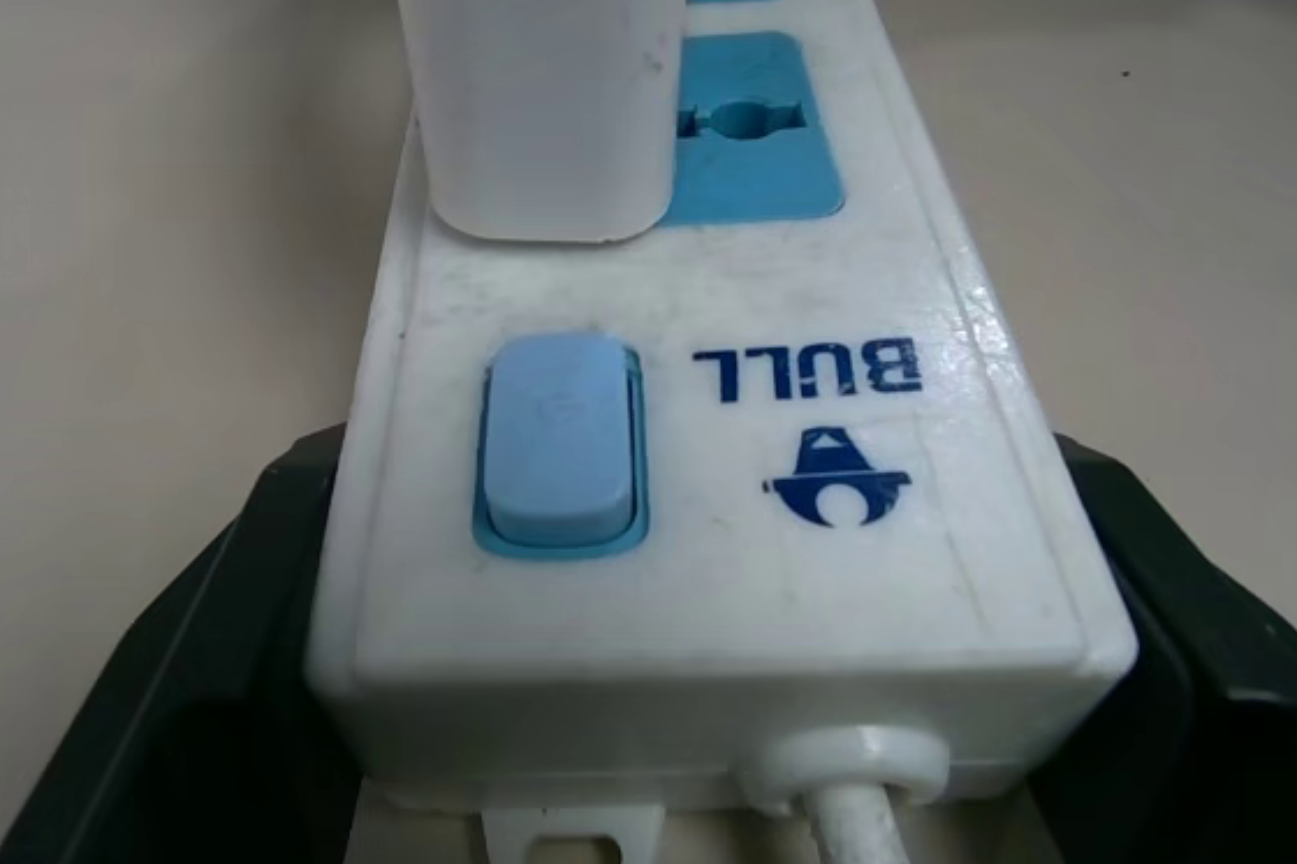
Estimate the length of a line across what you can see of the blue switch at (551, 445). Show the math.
Actual size ~ 1.2 cm
Endpoints: (482, 445), (638, 445)
Size in the image = 638 - 482 = 156 px
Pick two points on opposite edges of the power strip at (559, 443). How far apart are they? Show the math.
Actual size ~ 6.0 cm
Endpoints: (326, 540), (981, 268)
Size in the image = sqrt((981 - 326)**2 + (540 - 268)**2) = 709 px
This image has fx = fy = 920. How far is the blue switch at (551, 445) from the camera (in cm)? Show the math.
Depth = focal length * actual size / size in the image = 920 * 1.2 / 156 = 7.1 cm
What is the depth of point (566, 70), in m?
0.07
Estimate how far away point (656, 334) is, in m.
0.08
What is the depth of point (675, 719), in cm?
6.5
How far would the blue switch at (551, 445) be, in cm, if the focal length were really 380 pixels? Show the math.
Depth = focal length * actual size / size in the image = 380 * 1.2 / 156 = 2.9 cm
